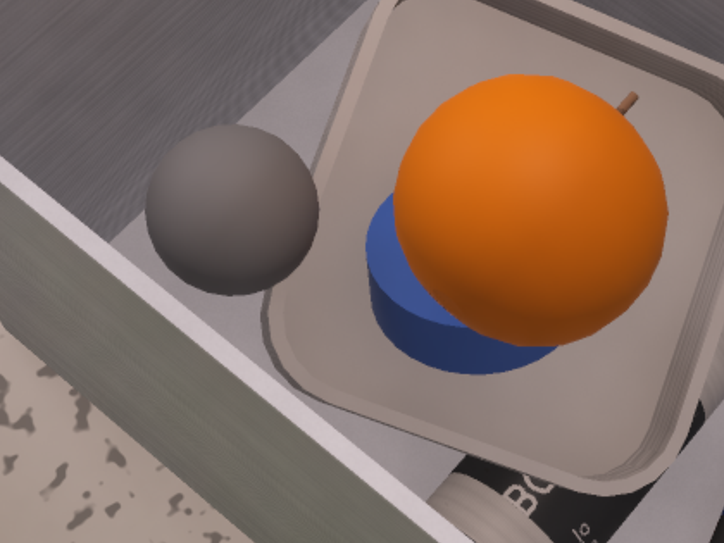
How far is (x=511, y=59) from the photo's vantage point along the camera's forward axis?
44.5 cm

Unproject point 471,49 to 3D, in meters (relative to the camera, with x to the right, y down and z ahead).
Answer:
(0.031, -0.063, 0.444)

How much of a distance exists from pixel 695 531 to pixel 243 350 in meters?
0.16

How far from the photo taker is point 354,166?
0.44m

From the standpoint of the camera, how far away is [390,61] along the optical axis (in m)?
0.44

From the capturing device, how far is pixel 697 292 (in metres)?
0.45

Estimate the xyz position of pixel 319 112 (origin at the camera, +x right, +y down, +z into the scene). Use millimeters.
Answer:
(-15, -56, 556)

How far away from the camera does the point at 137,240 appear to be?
53.7cm

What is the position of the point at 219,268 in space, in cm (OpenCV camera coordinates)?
(-3.4, -0.1, 38.1)

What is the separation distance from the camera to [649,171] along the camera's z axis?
34.9cm

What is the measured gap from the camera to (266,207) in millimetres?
378

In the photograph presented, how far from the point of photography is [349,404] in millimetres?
410

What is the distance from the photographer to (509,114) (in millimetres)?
344
